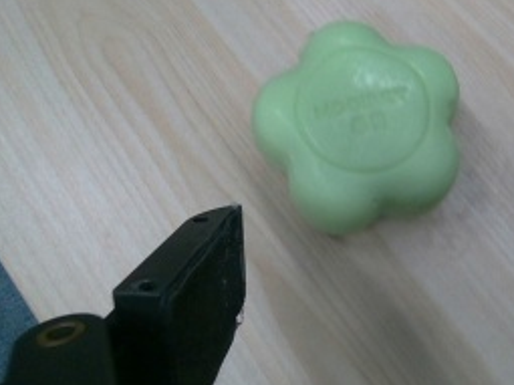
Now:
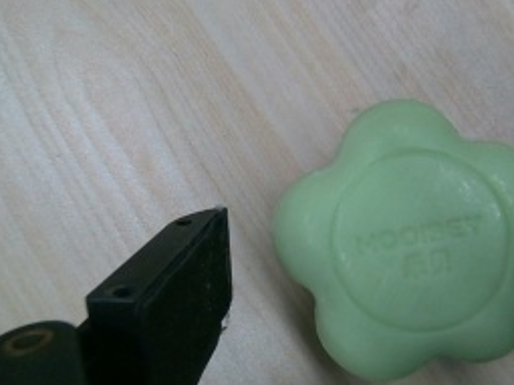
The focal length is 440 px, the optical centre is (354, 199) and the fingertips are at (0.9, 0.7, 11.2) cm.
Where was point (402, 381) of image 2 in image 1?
[368, 261]
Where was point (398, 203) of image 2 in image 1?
[343, 83]
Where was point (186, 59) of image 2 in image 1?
[182, 28]
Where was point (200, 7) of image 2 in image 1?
out of view
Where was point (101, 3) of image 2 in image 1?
out of view
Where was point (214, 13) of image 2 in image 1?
out of view
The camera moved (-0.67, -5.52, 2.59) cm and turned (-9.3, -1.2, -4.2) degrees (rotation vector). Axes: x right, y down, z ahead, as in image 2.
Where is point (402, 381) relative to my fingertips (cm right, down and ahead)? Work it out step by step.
Match in image 1: (368, 261)
Lens distortion: small
With the camera's turn undone = (368, 261) rotated by (9.3, 1.2, 4.2) degrees = (375, 190)
Shift in y = 190 - 381 = -191 px
Pixels from centre = 190 - 199 = -9 px
Depth = (focal length · move down - pixels from centre · move ahead) / shift = (440 · (-5.52) - (-9) · 2.59) / (-191) = (-2428.8 - (-23.31)) / (-191) = -2405.49 / (-191) = 12.6 cm
Right of the camera = (x - centre x) · depth / focal length = (402 - 354) · 12.6 / 440 = 1.4 cm
Down from the camera = (y - centre y) · depth / focal length = (381 - 199) · 12.6 / 440 = 5.2 cm
Offset = (right, down, depth) - fingertips = (1.4, 5.2, 12.6) - (0.9, 0.7, 11.2) = (0.5, 4.5, 1.4) cm
Between the fingers? no
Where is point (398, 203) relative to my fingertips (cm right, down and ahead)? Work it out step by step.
Match in image 1: (343, 83)
Lens distortion: small
With the camera's turn undone = (343, 83) rotated by (9.3, 1.2, 4.2) degrees = (364, 2)
Shift in y = 2 - 203 = -201 px
Pixels from centre = 2 - 199 = -197 px
Depth = (focal length · move down - pixels from centre · move ahead) / shift = (440 · (-5.52) - (-197) · 2.59) / (-201) = (-2428.8 - (-510.23)) / (-201) = -1918.57 / (-201) = 9.5 cm
Right of the camera = (x - centre x) · depth / focal length = (398 - 354) · 9.5 / 440 = 0.9 cm
Down from the camera = (y - centre y) · depth / focal length = (203 - 199) · 9.5 / 440 = 0.1 cm
Offset = (right, down, depth) - fingertips = (0.9, 0.1, 9.5) - (0.9, 0.7, 11.2) = (0.0, -0.6, -1.7) cm
Between the fingers? maybe
